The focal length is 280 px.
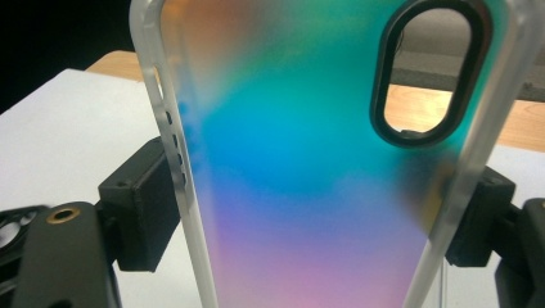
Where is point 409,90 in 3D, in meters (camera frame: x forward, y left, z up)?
(0.382, -0.189, 0.087)

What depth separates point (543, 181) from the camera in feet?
0.820

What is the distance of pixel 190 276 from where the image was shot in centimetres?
24.6

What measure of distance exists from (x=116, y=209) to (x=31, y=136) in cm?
48.2

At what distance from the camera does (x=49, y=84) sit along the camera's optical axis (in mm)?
526

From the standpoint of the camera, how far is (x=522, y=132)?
31.0 centimetres

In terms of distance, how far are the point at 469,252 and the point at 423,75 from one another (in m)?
1.620

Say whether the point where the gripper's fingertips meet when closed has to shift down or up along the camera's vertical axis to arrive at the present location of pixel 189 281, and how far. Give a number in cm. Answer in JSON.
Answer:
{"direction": "down", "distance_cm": 10.5}

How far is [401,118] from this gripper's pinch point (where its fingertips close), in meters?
0.291

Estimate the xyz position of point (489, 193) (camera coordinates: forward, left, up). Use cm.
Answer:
(7.4, -5.8, -1.1)

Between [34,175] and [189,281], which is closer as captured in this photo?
[189,281]

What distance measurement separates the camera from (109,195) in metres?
0.072

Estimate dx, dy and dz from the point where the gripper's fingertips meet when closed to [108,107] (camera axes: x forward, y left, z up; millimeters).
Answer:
(329, 268, 81)

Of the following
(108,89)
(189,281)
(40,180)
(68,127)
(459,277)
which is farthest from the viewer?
(108,89)

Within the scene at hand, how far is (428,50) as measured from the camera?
1517 millimetres

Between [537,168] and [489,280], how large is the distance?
0.132 m

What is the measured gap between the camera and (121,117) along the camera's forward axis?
417 mm

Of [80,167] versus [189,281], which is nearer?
[189,281]

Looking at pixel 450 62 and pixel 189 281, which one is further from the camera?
pixel 450 62

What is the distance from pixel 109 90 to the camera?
47.2 cm

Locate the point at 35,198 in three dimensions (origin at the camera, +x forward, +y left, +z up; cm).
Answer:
(34.0, 29.0, -5.5)

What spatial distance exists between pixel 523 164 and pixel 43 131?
0.616 metres

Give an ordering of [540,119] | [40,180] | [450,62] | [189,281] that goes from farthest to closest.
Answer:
[450,62], [40,180], [540,119], [189,281]

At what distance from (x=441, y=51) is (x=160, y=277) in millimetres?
1731

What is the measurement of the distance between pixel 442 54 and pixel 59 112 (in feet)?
5.623

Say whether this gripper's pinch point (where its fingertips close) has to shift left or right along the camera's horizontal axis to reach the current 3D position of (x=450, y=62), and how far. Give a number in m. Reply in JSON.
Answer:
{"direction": "right", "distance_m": 0.942}

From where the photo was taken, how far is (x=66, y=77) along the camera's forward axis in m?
0.529
